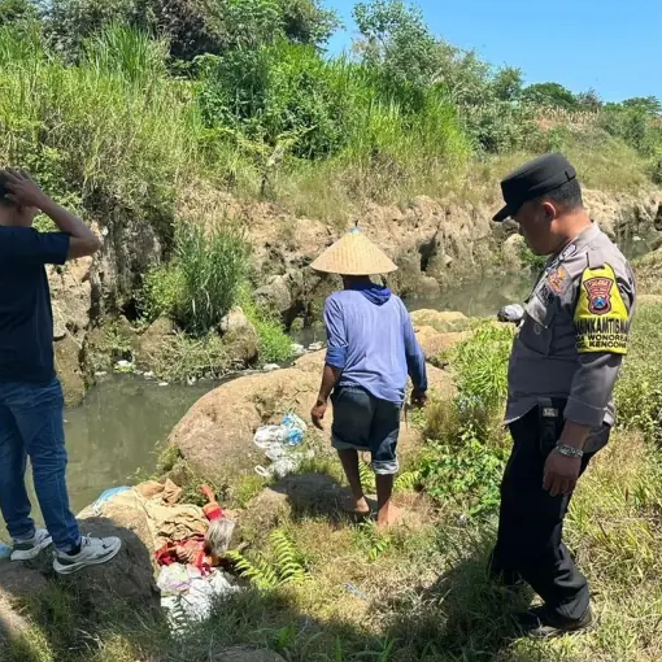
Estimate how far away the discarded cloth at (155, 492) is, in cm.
562.9
